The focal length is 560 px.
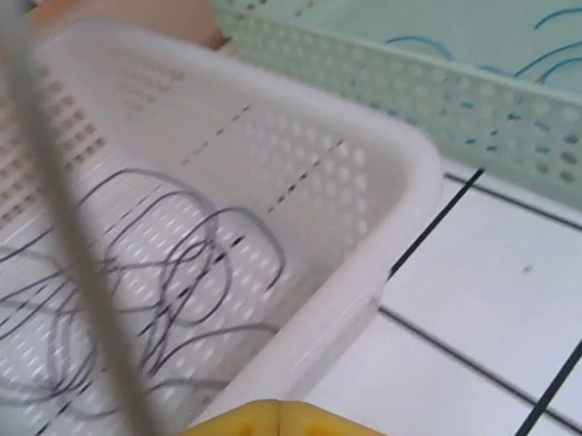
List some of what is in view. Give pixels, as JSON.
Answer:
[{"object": "pale cable", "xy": [55, 165]}]

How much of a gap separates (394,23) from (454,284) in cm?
26.7

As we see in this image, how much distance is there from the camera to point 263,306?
0.321m

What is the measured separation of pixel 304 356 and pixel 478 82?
179 mm

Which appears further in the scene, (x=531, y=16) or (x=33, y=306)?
(x=531, y=16)

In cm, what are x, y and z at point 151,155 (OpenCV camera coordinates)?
(-10.9, -4.9, 43.4)

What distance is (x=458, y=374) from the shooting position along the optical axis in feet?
0.884

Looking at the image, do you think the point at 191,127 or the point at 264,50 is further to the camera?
the point at 264,50

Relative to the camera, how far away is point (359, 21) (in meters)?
0.495

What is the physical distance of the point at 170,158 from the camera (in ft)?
1.363

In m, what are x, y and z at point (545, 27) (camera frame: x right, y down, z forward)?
(0.188, -0.140, 0.417)

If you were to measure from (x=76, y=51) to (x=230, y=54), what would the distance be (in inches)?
6.04

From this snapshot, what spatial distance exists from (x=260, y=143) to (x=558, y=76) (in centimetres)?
21.3

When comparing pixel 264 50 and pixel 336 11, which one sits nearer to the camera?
pixel 264 50

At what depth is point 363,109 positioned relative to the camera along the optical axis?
0.252 m

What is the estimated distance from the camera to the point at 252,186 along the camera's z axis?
348 mm

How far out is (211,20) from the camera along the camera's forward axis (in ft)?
1.857

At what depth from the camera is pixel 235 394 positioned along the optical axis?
177 millimetres
